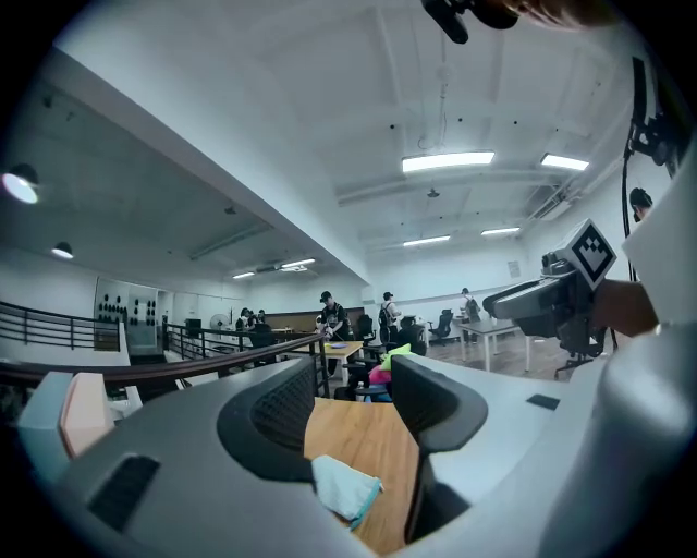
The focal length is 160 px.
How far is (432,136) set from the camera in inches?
75.97

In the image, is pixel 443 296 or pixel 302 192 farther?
pixel 443 296

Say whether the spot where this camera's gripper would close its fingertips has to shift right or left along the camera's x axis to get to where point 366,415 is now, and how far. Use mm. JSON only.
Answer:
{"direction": "right", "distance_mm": 67}

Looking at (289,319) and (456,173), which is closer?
(456,173)

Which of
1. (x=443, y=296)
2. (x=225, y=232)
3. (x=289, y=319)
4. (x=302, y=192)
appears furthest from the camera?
(x=289, y=319)

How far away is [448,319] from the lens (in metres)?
4.251

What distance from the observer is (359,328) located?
16.909 ft

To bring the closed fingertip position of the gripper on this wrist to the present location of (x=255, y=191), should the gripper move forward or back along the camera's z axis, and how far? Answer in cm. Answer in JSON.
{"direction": "forward", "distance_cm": 98.6}

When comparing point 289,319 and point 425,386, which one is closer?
point 425,386

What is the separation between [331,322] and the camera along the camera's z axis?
9.642 feet

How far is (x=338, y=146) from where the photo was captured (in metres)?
2.133

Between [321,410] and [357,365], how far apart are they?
960 millimetres

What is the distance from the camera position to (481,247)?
4.518 metres

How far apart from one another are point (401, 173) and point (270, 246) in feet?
13.393

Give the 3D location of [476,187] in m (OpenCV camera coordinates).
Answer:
(2.795, -1.970, 2.841)

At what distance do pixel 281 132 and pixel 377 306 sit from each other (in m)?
4.956

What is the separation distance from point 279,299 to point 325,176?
180.40 inches

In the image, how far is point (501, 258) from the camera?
4.286m

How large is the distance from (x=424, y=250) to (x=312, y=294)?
4065 mm

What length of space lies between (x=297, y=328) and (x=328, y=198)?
440.3 cm

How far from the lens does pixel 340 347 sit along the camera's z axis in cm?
227.7

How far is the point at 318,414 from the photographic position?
2.045 feet

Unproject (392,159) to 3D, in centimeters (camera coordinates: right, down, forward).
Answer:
(72.7, -199.6, 240.3)

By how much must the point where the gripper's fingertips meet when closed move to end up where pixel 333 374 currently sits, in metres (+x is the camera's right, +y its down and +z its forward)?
(-0.327, 1.897, 2.896)

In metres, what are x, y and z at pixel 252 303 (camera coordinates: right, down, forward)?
(-3.760, 1.021, 5.763)

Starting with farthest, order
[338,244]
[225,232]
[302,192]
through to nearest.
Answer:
[225,232] → [338,244] → [302,192]

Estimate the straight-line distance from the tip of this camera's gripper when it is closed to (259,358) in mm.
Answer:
1214
